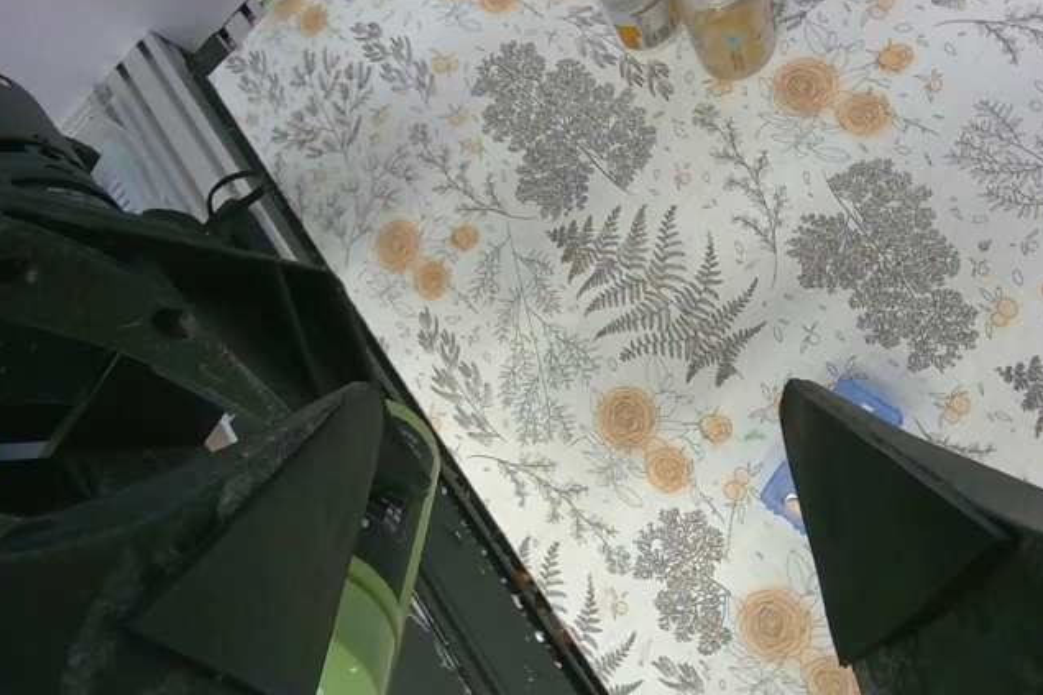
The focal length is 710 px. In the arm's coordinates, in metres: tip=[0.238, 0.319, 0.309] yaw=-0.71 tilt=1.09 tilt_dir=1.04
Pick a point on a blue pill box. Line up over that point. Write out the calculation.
Blue pill box: at (777, 493)
Where the gripper would land: (747, 423)
Error right in the image: about 0.016 m
Error up in the image: about -0.042 m
Image right, in the arm's axes = (cos(yaw), sin(yaw)) = (cos(-0.71), sin(-0.71)) = (0.758, -0.652)
Image up, in the arm's axes = (-sin(yaw), cos(yaw)) = (0.652, 0.758)
Move = error right * image right + error up * image up = 0.016 * (0.758, -0.652) + (-0.042) * (0.652, 0.758) = (-0.015, -0.042) m
Target = tip + move = (0.238, 0.319) + (-0.015, -0.042) = (0.223, 0.277) m
Length of the move = sqrt((-0.015)^2 + (-0.042)^2) = 0.045 m
Lined up to begin with (within 0.02 m)? 0.045 >= 0.02, so no
